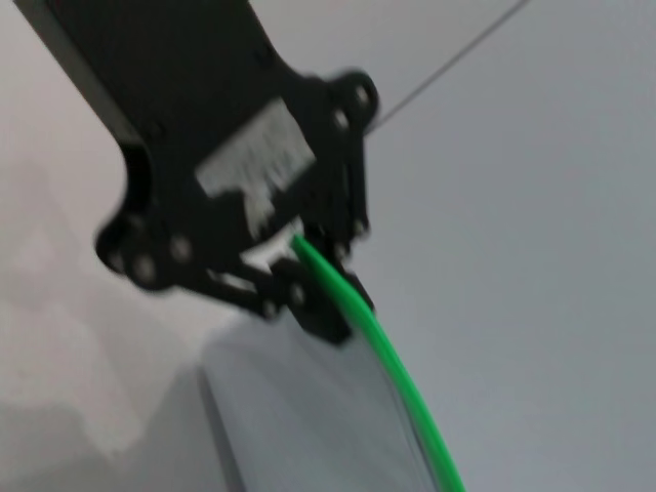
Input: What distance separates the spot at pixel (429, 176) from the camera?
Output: It's roughly 18.7 inches from the lens.
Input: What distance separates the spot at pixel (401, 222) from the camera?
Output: It's roughly 18.8 inches from the lens.
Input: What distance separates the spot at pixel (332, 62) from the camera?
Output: It's roughly 22.0 inches from the lens.
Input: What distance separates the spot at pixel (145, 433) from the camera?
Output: It's roughly 11.1 inches from the lens.
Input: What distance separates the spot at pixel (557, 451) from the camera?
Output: It's roughly 14.0 inches from the lens.
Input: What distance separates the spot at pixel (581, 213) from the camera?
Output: It's roughly 15.7 inches from the lens.
